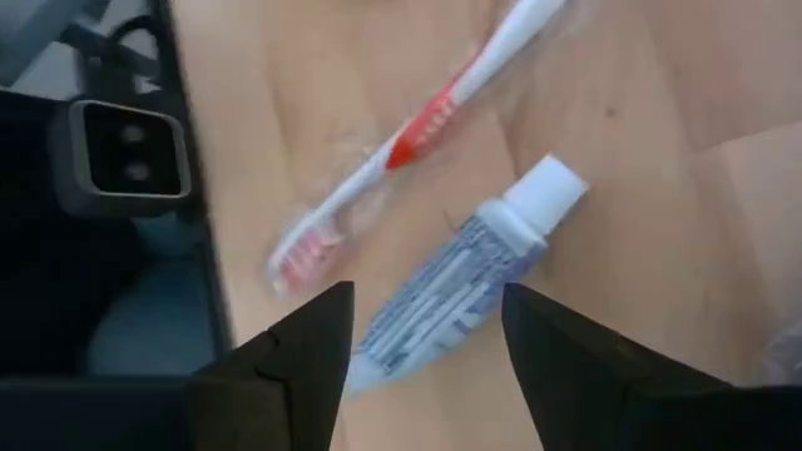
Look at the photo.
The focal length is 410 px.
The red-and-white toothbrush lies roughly 8 centimetres from the fingertips.
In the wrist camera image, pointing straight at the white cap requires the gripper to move up.
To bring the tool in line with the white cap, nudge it right.
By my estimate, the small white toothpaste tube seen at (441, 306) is 12 centimetres from the camera.
